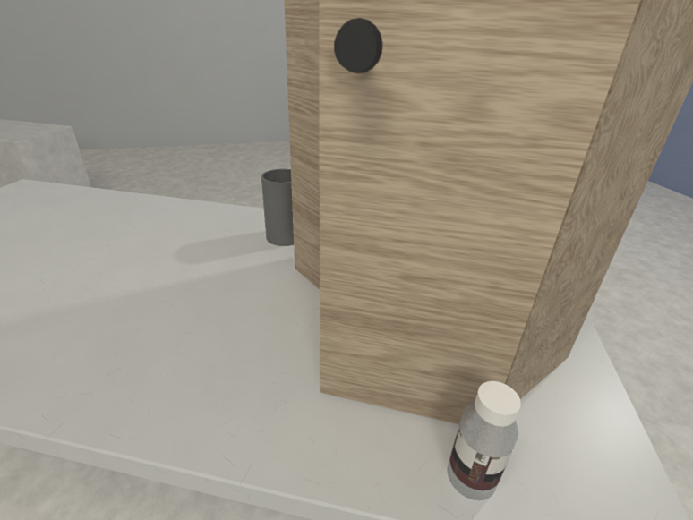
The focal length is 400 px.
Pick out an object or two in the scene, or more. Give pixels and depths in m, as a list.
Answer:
- bottle (484,441): 0.294 m
- mug (278,207): 0.635 m

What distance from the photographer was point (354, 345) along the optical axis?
367 millimetres

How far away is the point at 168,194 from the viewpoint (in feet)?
8.735

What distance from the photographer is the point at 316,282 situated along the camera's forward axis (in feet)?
1.859

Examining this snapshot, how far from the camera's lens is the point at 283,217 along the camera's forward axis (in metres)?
0.645

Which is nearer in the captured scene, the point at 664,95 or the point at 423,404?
the point at 664,95

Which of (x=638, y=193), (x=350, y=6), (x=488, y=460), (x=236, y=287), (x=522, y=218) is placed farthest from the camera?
(x=236, y=287)

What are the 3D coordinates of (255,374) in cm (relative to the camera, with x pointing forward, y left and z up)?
(43.5, 10.0, -12.5)

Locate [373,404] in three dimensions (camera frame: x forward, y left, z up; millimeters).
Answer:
(406, -28, -148)

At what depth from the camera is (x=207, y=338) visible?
47.9 cm

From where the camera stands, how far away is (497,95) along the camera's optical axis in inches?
9.29

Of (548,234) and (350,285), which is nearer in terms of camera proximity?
(548,234)

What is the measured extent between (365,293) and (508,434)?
149mm

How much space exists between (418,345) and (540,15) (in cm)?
25.1

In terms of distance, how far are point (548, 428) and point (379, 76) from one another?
1.182 feet

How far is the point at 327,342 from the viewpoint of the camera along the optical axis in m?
0.374

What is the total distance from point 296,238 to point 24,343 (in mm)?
347

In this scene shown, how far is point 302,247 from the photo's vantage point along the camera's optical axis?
569 millimetres
